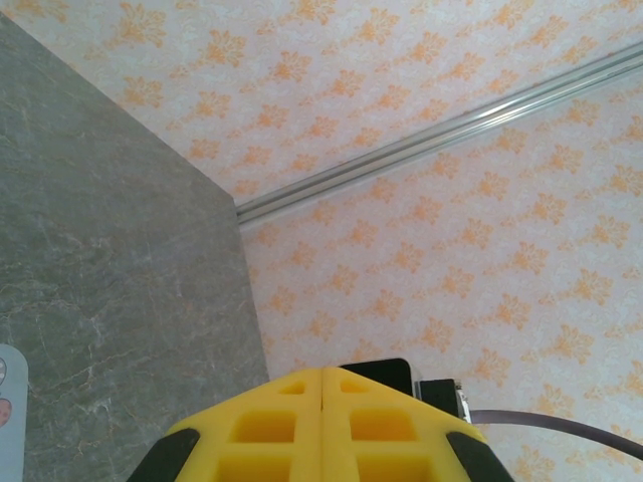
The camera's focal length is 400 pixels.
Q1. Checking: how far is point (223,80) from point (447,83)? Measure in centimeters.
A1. Roughly 35.9 cm.

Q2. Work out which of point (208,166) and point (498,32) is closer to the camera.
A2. Point (498,32).

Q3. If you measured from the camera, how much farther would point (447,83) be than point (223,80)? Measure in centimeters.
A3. Roughly 11.2 cm.

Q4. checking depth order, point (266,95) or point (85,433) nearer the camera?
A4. Point (85,433).

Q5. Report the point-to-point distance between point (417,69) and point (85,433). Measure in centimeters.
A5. Roughly 60.5 cm.

